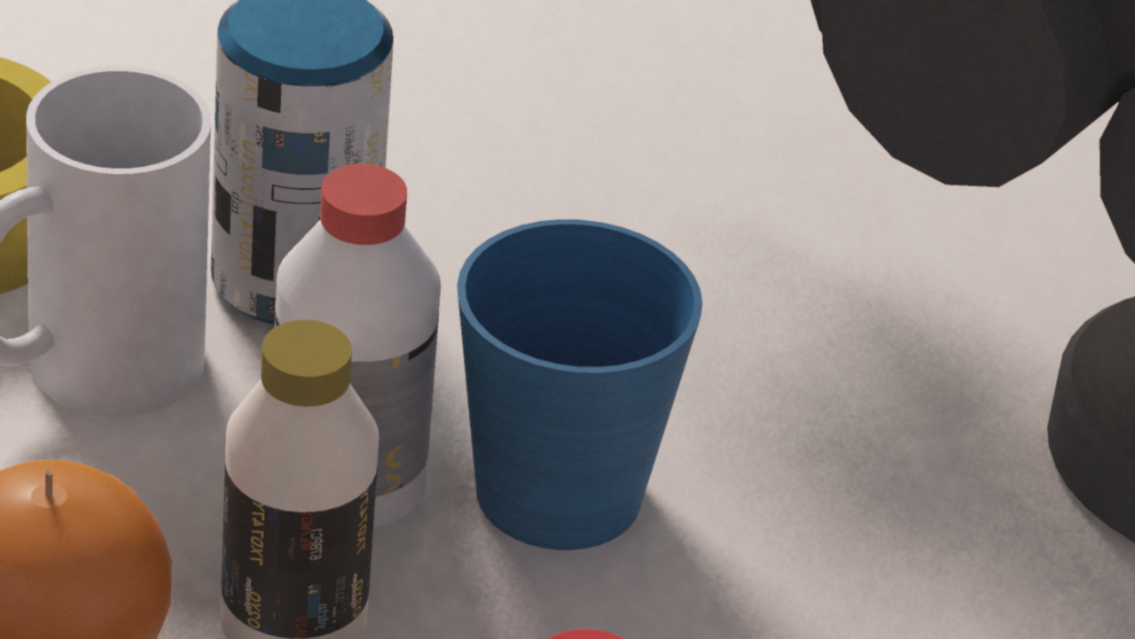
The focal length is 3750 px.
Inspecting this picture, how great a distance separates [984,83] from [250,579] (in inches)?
12.10

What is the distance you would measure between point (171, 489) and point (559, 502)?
0.145m

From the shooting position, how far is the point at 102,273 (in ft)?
4.476

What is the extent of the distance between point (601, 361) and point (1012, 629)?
0.180 meters

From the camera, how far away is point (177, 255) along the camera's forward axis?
1372 mm

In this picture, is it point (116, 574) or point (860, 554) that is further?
point (860, 554)

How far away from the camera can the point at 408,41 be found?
1615mm

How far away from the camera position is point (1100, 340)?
1.435 m

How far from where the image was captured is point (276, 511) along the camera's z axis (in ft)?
4.149

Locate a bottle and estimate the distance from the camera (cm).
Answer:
[299, 493], 125.8 cm

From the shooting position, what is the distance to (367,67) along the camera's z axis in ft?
4.561

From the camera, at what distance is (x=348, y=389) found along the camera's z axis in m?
1.263

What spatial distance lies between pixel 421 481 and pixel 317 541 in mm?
111

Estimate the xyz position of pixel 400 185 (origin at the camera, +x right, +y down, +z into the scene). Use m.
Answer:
(-0.058, -0.047, 1.312)

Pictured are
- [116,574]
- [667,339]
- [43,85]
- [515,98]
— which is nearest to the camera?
[116,574]

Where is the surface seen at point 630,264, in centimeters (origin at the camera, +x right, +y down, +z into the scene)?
(2.3, -2.0, 136.9)

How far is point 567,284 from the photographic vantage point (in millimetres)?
1378

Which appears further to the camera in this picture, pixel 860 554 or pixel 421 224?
pixel 421 224
